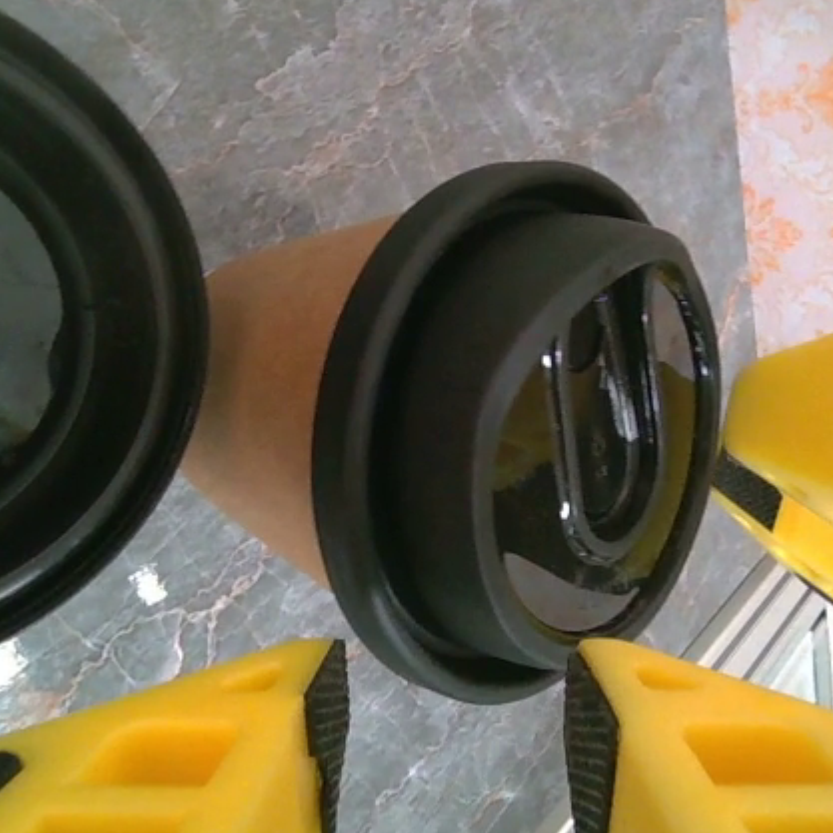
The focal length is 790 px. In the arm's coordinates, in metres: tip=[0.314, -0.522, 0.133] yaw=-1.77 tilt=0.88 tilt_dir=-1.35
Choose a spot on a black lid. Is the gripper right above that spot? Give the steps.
Black lid: at (12, 306)
Spot straight below the gripper: (367, 634)
Error right in the picture: about -0.021 m
Error up in the picture: about 0.044 m
Picture right, in the arm's axes = (cos(yaw), sin(yaw)) = (cos(-1.77), sin(-1.77)) = (-0.198, -0.980)
Picture up, in the arm's axes = (-sin(yaw), cos(yaw)) = (0.980, -0.198)
Move = error right * picture right + error up * picture up = -0.021 * (-0.198, -0.980) + 0.044 * (0.980, -0.198) = (0.047, 0.012) m
New position = tip + move = (0.314, -0.522) + (0.047, 0.012) = (0.361, -0.510) m
Distance to move = sqrt(0.047^2 + 0.012^2) = 0.049 m
Lined up (within 0.02 m)? 0.049 >= 0.02, so no
